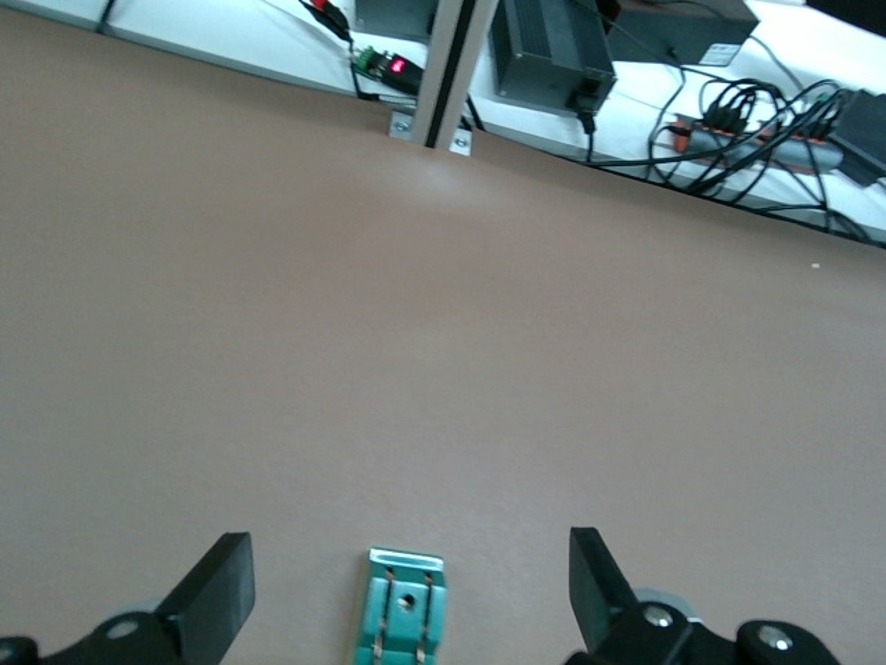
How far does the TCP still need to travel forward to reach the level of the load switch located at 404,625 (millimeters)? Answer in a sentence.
It's 100 mm.
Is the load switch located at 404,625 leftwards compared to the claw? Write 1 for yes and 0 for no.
1
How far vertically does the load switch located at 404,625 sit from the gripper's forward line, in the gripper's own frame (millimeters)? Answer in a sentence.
Go 94 mm down.
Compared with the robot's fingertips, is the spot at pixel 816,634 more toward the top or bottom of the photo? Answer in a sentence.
The spot at pixel 816,634 is closer to the bottom edge than the robot's fingertips.
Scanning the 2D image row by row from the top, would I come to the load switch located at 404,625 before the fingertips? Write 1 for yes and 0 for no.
0.
